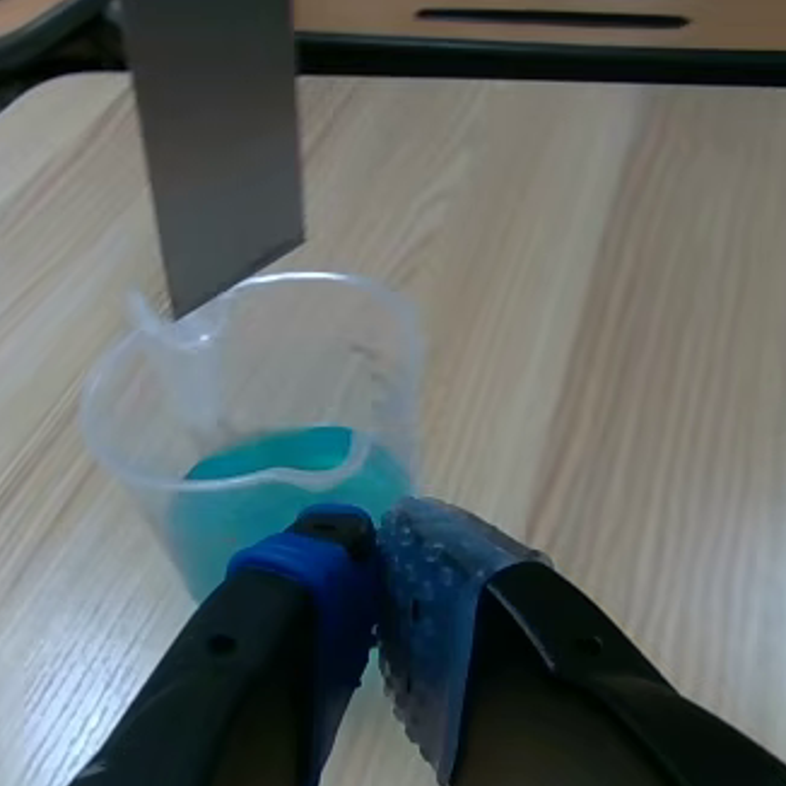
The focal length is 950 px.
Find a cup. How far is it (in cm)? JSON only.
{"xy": [264, 406], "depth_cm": 31.8}
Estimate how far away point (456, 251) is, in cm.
43.4
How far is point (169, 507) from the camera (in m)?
0.250
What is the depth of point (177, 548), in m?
0.268
